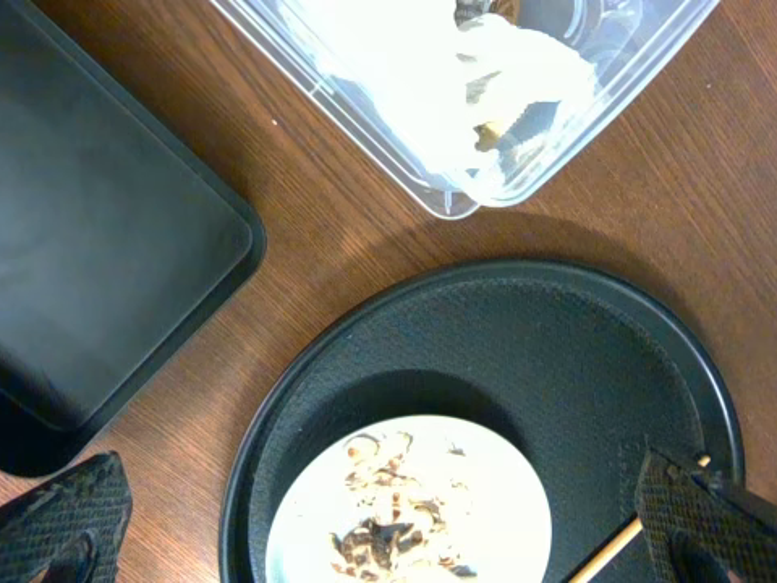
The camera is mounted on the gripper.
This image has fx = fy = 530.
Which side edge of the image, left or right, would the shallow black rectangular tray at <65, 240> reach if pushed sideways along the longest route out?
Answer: right
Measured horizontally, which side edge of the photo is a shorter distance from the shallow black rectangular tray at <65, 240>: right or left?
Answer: left
